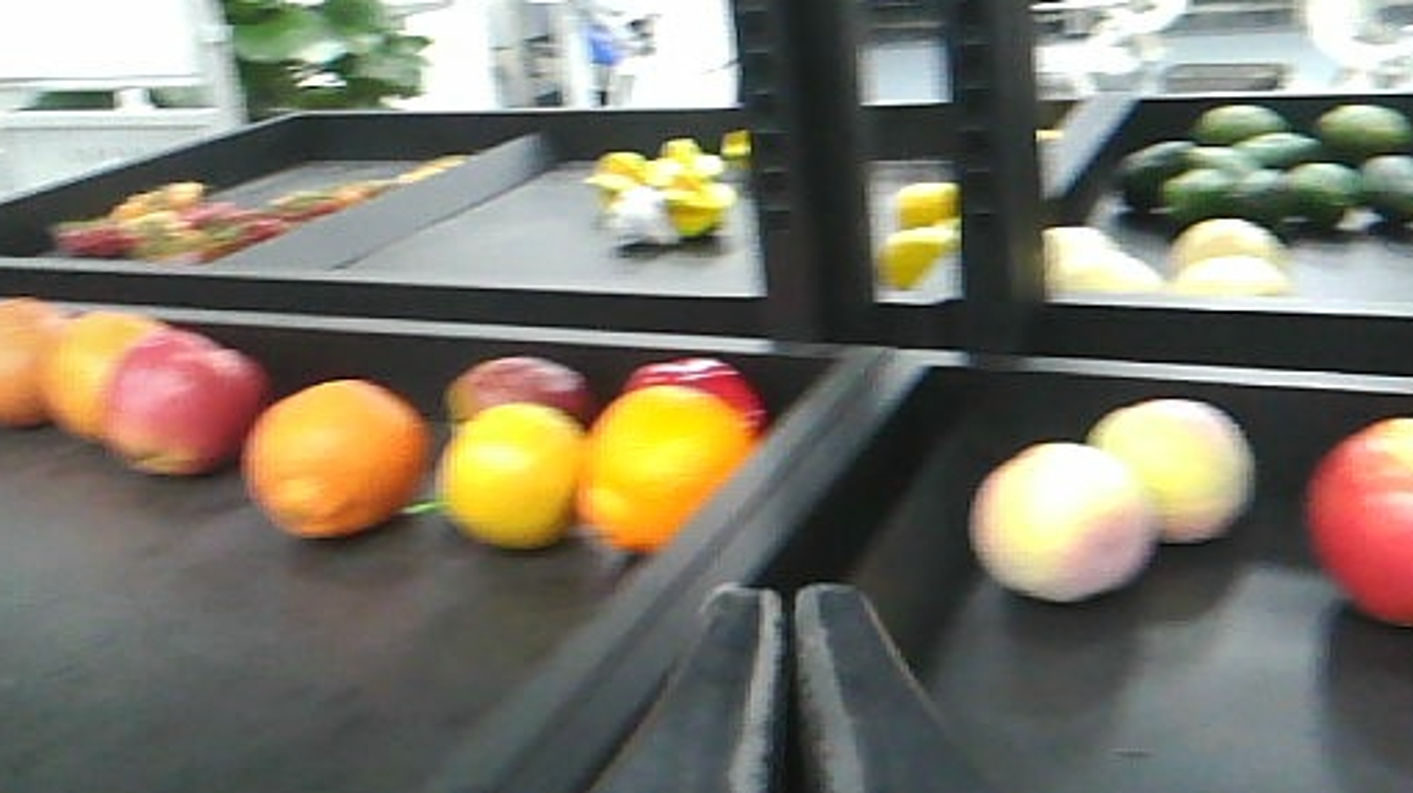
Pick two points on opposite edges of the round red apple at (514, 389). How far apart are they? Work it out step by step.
Real span ≈ 9.1 cm
Endpoints: (447, 388), (591, 391)
Span in pixels = √((591 − 447)² + (391 − 388)²) = 144 px
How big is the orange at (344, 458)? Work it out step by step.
Real span ≈ 10.5 cm
Endpoints: (242, 458), (428, 458)
Span in pixels = 428 − 242 = 186 px
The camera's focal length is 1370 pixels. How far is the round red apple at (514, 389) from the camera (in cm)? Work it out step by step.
Distance = focal length × real span ÷ span in pixels = 1370 × 9.1 ÷ 144 = 86.6 cm
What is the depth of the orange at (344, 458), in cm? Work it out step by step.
Distance = focal length × real span ÷ span in pixels = 1370 × 10.5 ÷ 186 = 77.3 cm
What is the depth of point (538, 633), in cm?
70.0
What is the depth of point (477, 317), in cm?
106.9
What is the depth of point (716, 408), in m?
0.76
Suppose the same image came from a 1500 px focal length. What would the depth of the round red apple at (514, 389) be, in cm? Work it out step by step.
Distance = focal length × real span ÷ span in pixels = 1500 × 9.1 ÷ 144 = 94.8 cm
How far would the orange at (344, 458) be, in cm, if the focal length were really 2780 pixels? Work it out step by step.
Distance = focal length × real span ÷ span in pixels = 2780 × 10.5 ÷ 186 = 156.9 cm
